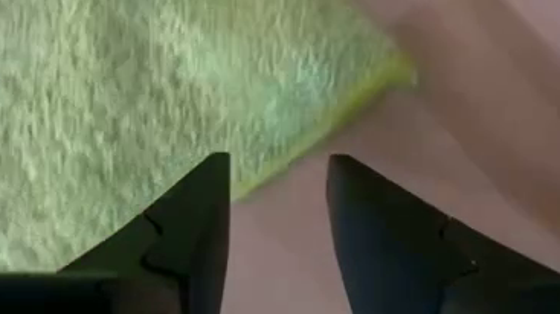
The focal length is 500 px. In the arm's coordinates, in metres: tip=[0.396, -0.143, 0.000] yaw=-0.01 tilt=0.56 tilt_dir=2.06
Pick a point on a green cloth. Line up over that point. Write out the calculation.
Green cloth: pixel (6, 72)
Spot straight below the gripper: (295, 177)
Gap right in the image ≈ -0.082 m
Gap up in the image ≈ 0.029 m
Image right, in the arm's axes = (cos(yaw), sin(yaw)) = (cos(-0.01), sin(-0.01)) = (1.000, -0.010)
Image up, in the arm's axes = (-sin(yaw), cos(yaw)) = (0.010, 1.000)
Move = gap right · image right + gap up · image up = -0.082 · (1.000, -0.010) + 0.029 · (0.010, 1.000) = (-0.082, 0.030) m
New position = tip + move = (0.396, -0.143) + (-0.082, 0.030) = (0.314, -0.113) m
Distance to move = √((-0.082)² + 0.030²) = 0.087 m
Lined up before moving (within 0.02 m)? 0.087 ≥ 0.02, so no
